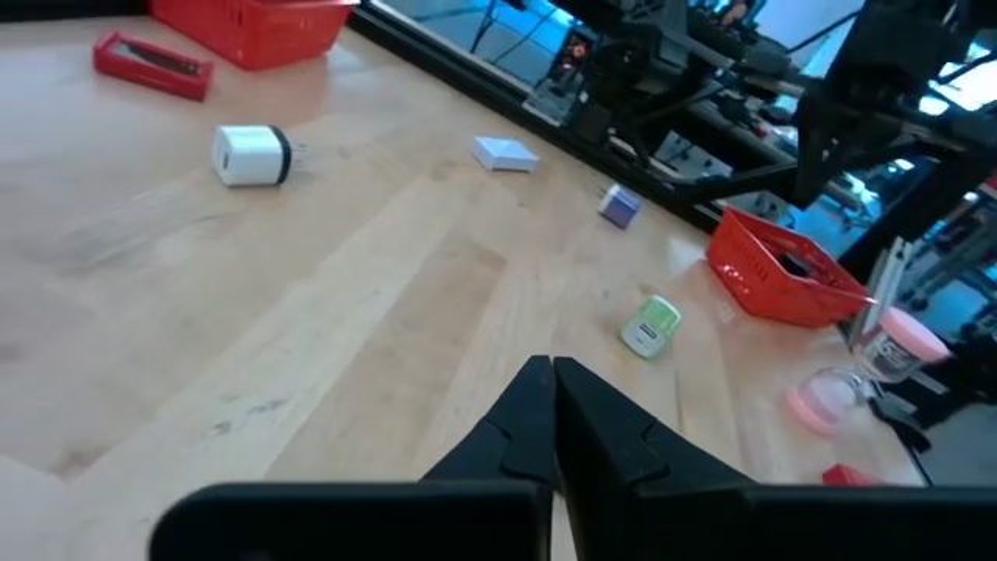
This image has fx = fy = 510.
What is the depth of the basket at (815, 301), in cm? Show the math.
Real size ~ 15.6 cm
Opposite edges: (709, 248), (860, 308)
Size in pixels = sqrt((860 - 709)**2 + (308 - 248)**2) = 162 px
Depth = focal length * real size / size in pixels = 510 * 15.6 / 162 = 49.1 cm
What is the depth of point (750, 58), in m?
0.408
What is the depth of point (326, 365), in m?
0.230
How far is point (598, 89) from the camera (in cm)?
57.9
